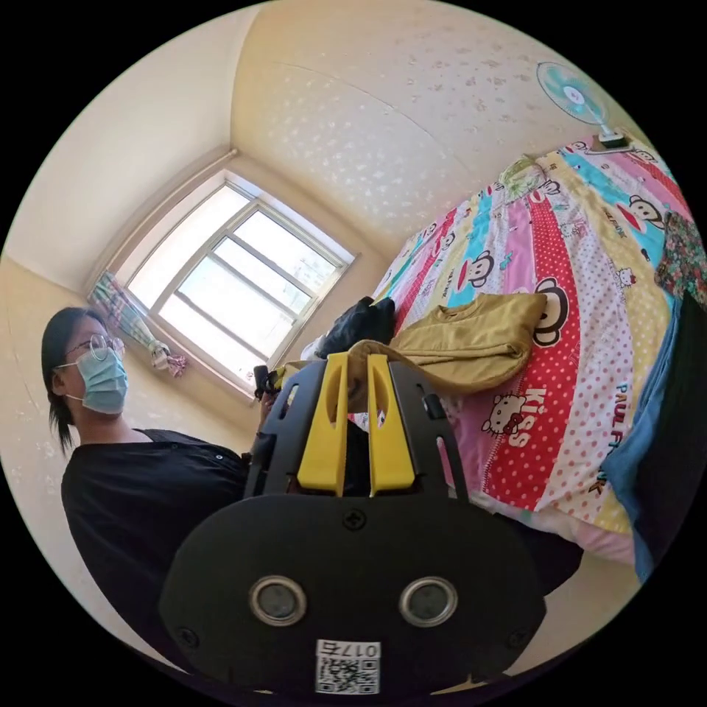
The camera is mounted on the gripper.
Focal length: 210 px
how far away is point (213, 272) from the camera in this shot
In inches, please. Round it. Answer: 65
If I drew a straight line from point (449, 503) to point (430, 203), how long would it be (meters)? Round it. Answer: 1.82
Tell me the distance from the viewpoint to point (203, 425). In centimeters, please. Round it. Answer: 124
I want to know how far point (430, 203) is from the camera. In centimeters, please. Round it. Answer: 127
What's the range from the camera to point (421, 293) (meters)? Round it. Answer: 0.87
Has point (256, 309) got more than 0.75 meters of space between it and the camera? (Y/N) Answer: Y.
